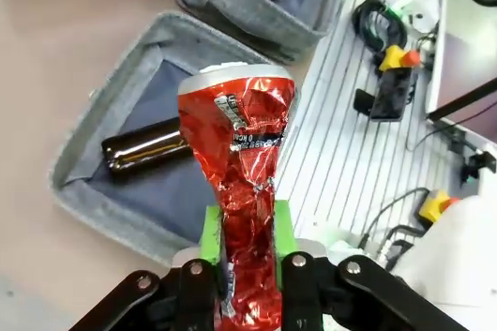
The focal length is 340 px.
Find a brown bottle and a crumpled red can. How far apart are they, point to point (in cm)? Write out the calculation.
Brown bottle: at (145, 146), depth: about 39.1 cm
Crumpled red can: at (240, 133), depth: about 13.0 cm
Difference in the image plane: about 11.1 cm
Depth difference = 39.1 - 13.0 = 26.1 cm
Distance = sqrt(difference in the image plane^2 + depth difference^2) = sqrt(11.1^2 + 26.1^2) = 28.4 cm
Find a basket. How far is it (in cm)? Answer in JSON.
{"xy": [98, 142], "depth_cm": 41.3}
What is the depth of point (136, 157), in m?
0.39
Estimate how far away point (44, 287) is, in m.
0.35
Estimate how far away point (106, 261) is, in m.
0.39
